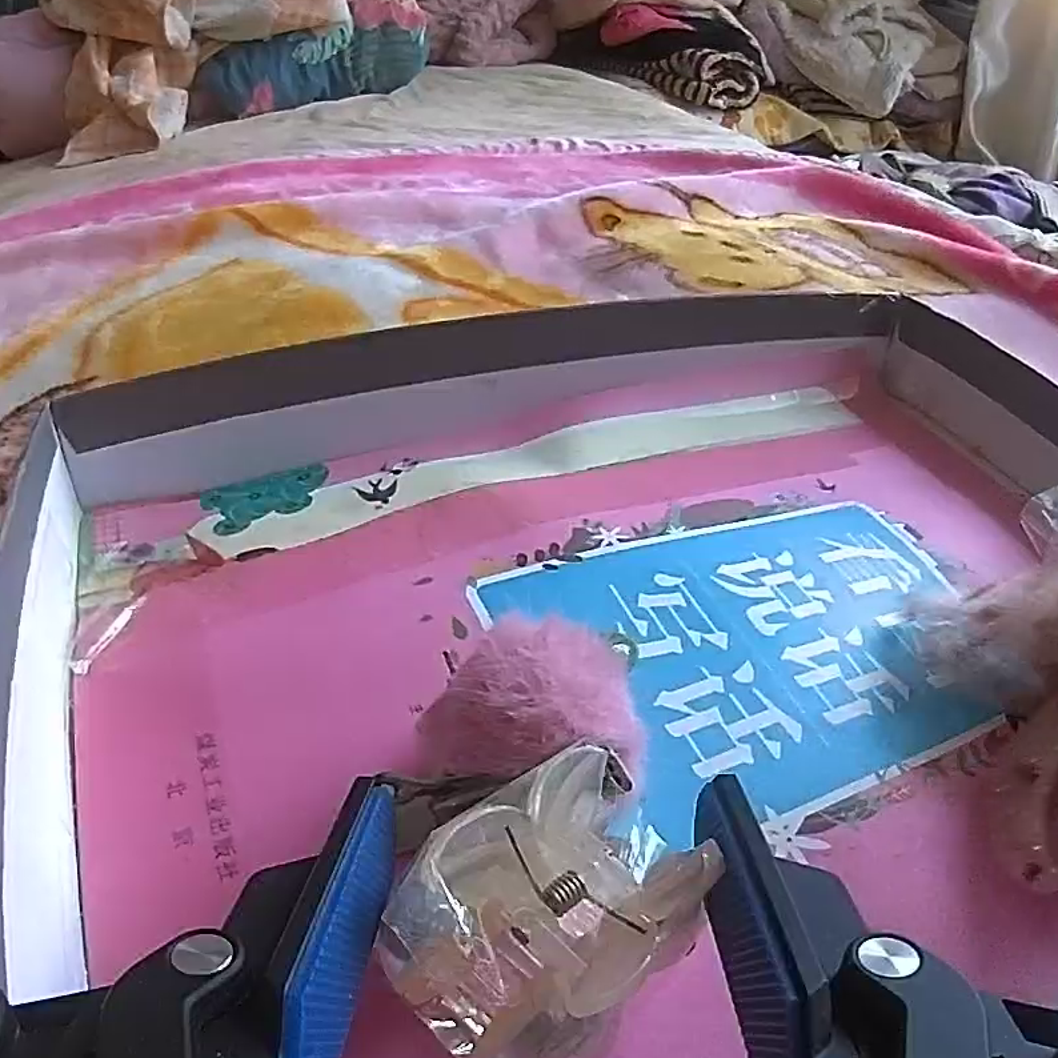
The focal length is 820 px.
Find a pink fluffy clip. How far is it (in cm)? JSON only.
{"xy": [537, 688], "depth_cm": 12.8}
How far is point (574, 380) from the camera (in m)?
0.252
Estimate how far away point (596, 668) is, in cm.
13.4
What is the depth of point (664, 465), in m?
0.240
